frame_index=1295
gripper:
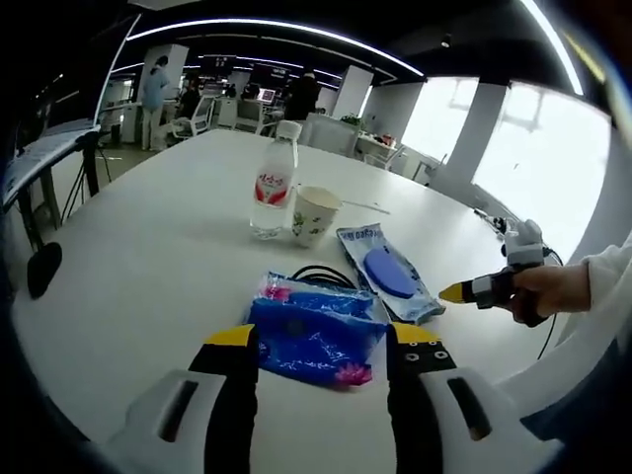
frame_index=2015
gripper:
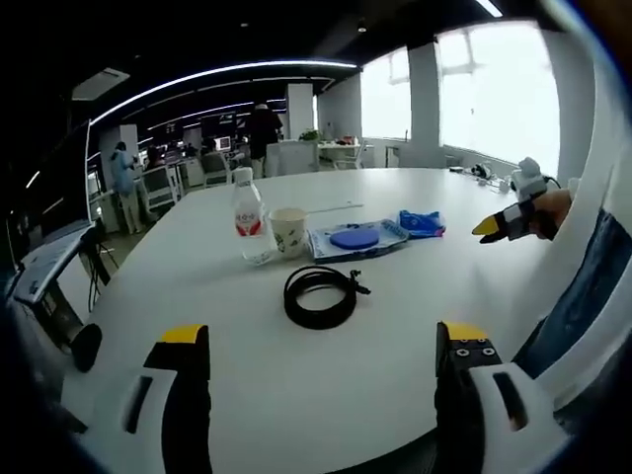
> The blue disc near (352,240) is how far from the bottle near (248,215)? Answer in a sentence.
The real-world distance between the bottle near (248,215) and the blue disc near (352,240) is approximately 214 mm.
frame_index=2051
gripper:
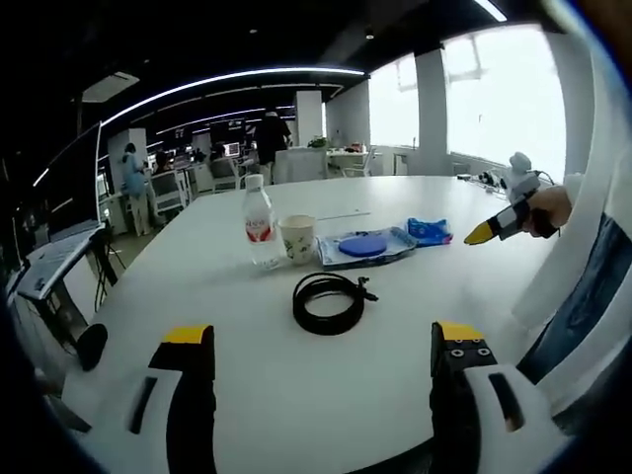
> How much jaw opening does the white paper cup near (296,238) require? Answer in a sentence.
In reality, the white paper cup near (296,238) is 56 mm wide.
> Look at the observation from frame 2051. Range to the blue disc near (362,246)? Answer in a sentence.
Relative to the camera, the blue disc near (362,246) sits at a depth of 433 mm.
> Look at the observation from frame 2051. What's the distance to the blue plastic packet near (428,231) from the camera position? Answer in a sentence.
Seen from the camera, the blue plastic packet near (428,231) lies at a depth of 473 mm.
